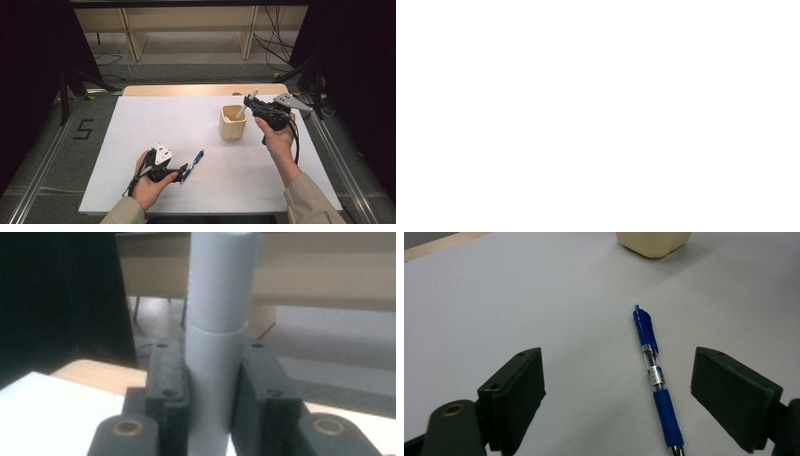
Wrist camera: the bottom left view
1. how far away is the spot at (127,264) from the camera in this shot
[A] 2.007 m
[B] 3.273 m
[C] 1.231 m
[A] 2.007 m
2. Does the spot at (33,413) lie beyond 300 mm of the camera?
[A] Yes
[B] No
[A] Yes
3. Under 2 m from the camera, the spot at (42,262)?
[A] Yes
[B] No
[A] Yes
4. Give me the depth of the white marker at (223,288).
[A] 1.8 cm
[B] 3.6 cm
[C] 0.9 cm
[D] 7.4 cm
[D] 7.4 cm
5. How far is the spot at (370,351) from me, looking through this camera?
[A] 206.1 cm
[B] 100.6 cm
[A] 206.1 cm
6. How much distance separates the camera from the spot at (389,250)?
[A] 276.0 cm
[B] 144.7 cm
[B] 144.7 cm
